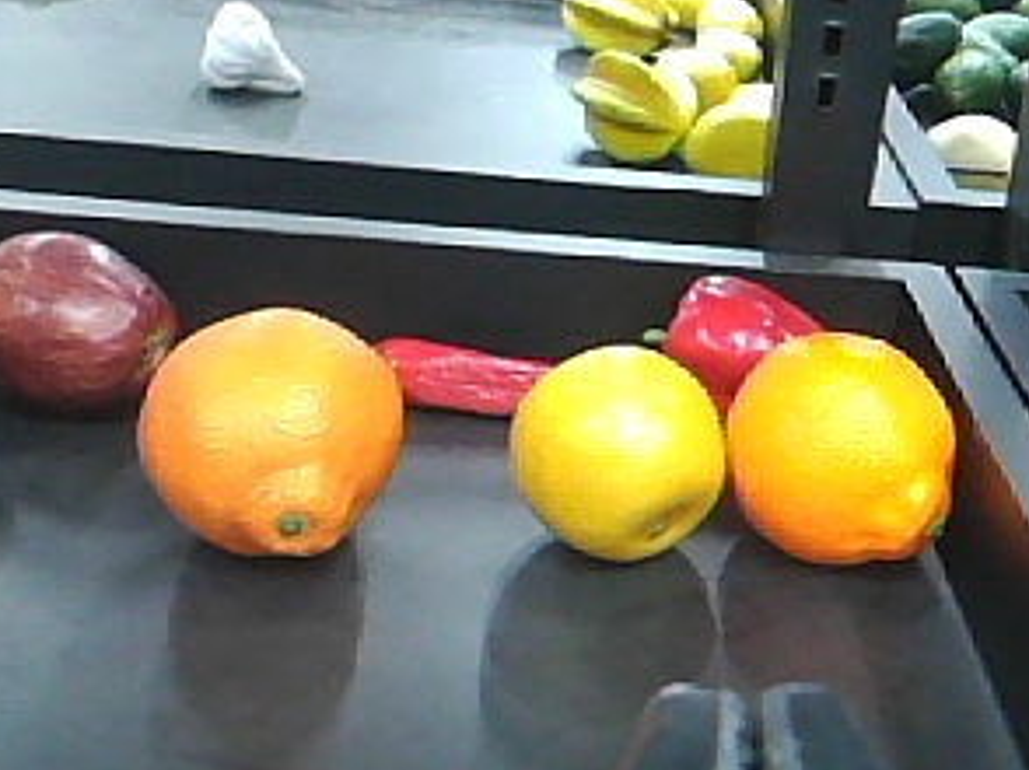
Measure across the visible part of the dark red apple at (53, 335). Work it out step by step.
True size ≈ 7.1 cm
Edges: (15, 393), (110, 250)
Size in the image = √((110 − 15)² + (393 − 250)²) = 172 px
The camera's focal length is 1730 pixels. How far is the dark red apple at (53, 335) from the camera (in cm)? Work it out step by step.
Depth = focal length × true size ÷ size in the image = 1730 × 7.1 ÷ 172 = 71.4 cm
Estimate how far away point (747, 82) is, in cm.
131.0
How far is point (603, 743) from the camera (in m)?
0.58
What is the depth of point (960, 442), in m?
0.71
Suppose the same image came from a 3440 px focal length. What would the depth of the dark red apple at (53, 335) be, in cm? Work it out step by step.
Depth = focal length × true size ÷ size in the image = 3440 × 7.1 ÷ 172 = 142.0 cm
